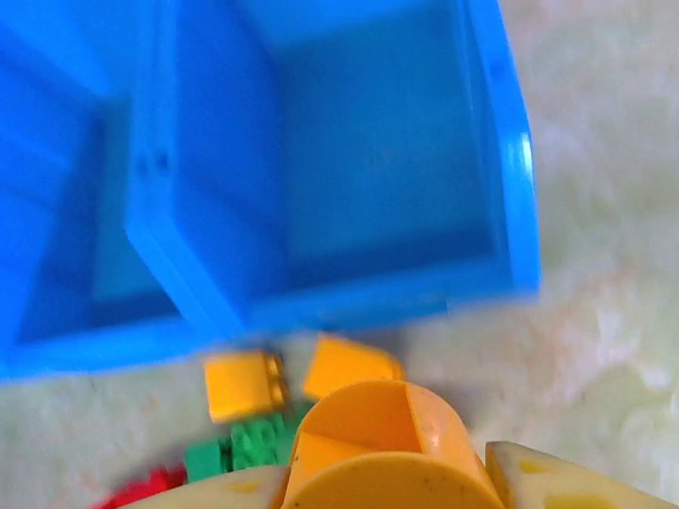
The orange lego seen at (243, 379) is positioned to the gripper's left.
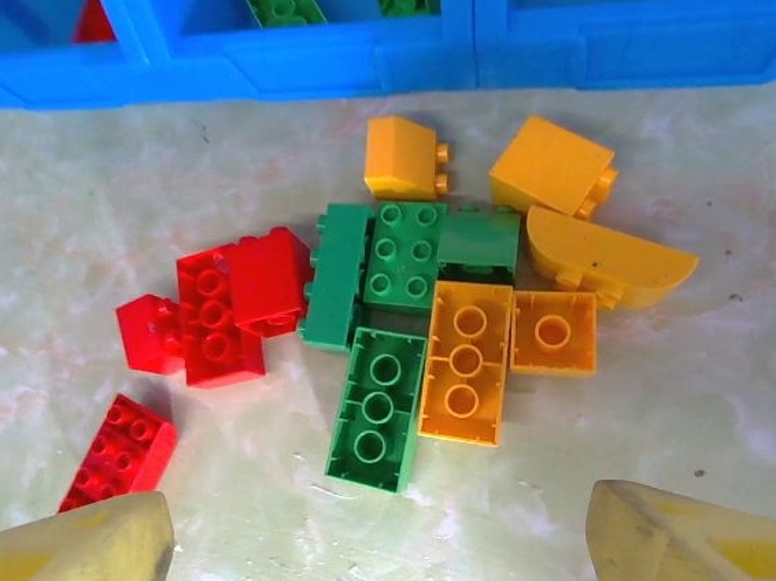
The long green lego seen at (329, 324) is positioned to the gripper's left.
